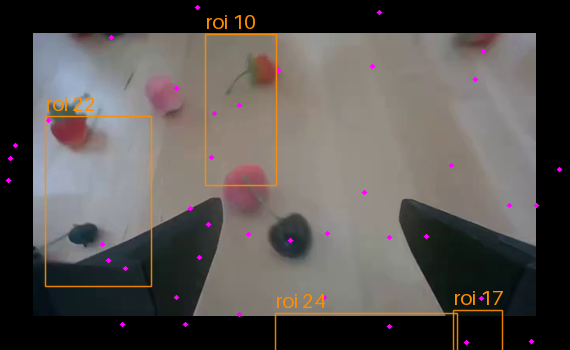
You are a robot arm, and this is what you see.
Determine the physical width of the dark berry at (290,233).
1.0 inches

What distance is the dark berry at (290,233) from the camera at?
5.7 inches

